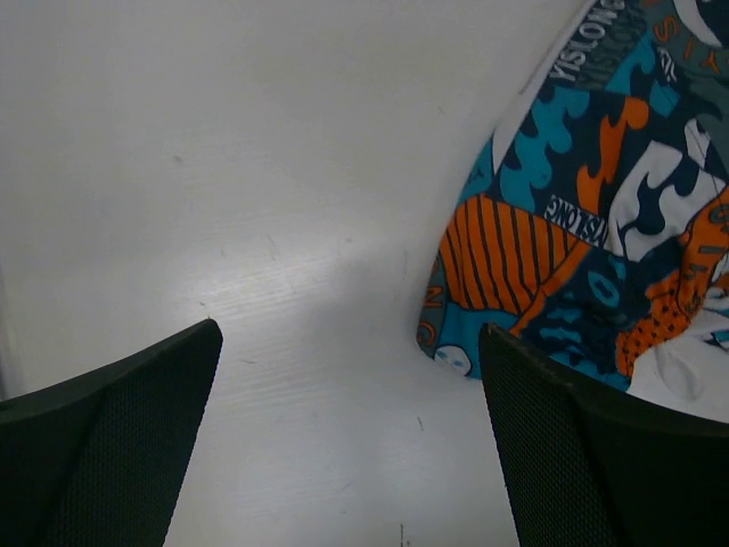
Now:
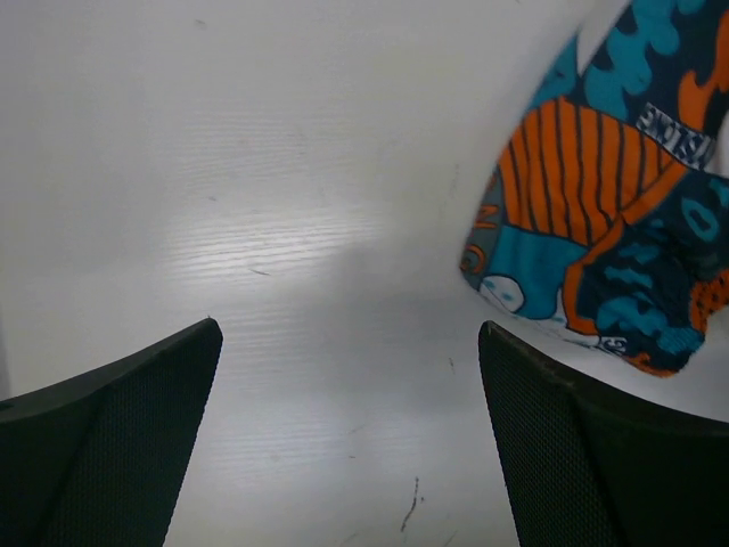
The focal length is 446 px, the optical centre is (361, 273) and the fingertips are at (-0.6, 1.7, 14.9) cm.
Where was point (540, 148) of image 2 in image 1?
[468, 238]
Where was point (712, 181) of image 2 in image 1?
[609, 257]
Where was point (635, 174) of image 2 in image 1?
[546, 256]
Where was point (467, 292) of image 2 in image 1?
[425, 360]
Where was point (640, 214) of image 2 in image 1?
[555, 288]
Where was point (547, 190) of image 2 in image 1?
[477, 273]
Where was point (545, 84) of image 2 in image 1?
[469, 182]
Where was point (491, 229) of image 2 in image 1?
[438, 307]
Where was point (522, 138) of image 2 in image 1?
[455, 229]
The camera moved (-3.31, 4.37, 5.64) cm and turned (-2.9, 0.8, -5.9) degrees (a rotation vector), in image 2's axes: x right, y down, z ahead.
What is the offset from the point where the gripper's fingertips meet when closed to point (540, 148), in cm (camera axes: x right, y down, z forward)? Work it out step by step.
In image 1: (468, 238)
Lens distortion: small
Without the rotation = (468, 238) rotated by (2.9, -0.8, 5.9) degrees = (466, 226)
Parallax in y = 226 - 148 = 78 px
Pixels from centre = 226 - 273 = -47 px
Depth = (focal length × move down - pixels from centre × move ahead) / parallax = (446 × 4.37 - (-47) × 5.64) / 78 = (1949.02 - (-265.08)) / 78 = 2214.1 / 78 = 28.4 cm
Right of the camera ≈ 11.6 cm
Down from the camera ≈ -8.0 cm
From the fingertips = (right, down, depth) - fingertips = (11.6, -8.0, 28.4) - (-0.6, 1.7, 14.9) = (12.2, -9.7, 13.5) cm
Between the fingers? no
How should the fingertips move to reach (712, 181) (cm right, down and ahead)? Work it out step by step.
In image 1: (609, 257)
Lens distortion: small
Without the rotation = (609, 257) rotated by (2.9, -0.8, 5.9) degrees = (603, 260)
Parallax in x = 603 - 712 = -109 px
Pixels from centre = 603 - 361 = 242 px
Depth = (focal length × move right - pixels from centre × move ahead) / parallax = (446 × (-3.31) - 242 × 5.64) / (-109) = (-1476.26 - 1364.88) / (-109) = -2841.14 / (-109) = 26.1 cm
Right of the camera ≈ 21.0 cm
Down from the camera ≈ -5.4 cm
From the fingertips = (right, down, depth) - fingertips = (21.0, -5.4, 26.1) - (-0.6, 1.7, 14.9) = (21.6, -7.1, 11.2) cm
Between the fingers? no
